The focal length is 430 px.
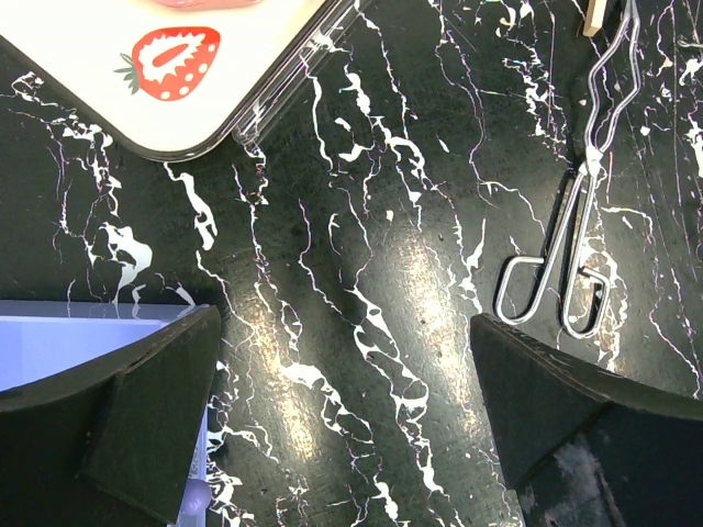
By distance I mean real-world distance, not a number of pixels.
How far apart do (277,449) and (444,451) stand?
115 millimetres

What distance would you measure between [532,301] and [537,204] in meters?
0.067

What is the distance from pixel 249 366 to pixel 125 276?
0.330 ft

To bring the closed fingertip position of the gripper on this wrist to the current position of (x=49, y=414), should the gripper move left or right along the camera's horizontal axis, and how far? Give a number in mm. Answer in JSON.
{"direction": "left", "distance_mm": 43}

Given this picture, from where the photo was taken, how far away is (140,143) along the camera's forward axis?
0.857 feet

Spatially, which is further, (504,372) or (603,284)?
(603,284)

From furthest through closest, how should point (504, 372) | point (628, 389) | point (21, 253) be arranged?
point (21, 253) → point (504, 372) → point (628, 389)

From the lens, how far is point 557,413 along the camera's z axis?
0.294 feet

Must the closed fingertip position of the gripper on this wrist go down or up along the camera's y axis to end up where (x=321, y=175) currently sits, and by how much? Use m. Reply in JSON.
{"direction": "up", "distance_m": 0.081}

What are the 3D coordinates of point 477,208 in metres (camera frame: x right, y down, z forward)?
(0.085, -0.041, 0.291)

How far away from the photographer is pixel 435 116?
0.287 m

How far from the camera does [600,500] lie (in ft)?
0.246

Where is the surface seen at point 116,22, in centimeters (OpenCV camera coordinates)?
(-14.9, -15.5, 26.8)

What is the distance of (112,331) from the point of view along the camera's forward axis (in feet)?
0.902

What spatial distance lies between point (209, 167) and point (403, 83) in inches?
5.53

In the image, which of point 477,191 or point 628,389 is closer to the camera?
point 628,389

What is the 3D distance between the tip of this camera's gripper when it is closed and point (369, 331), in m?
0.143

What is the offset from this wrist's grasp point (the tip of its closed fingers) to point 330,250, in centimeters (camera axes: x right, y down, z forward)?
(-1.3, -3.1, 13.7)

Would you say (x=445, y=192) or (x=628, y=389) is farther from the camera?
(x=445, y=192)

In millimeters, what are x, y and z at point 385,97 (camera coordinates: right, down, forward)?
(21, -114, 285)

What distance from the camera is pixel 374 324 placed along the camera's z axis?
29.0cm

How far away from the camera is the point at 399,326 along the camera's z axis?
29.1 cm

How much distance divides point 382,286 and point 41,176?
0.766 feet

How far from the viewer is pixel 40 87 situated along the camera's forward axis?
10.71 inches

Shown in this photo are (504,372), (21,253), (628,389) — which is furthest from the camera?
(21,253)

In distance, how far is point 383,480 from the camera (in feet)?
0.967

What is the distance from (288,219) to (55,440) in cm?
22.8
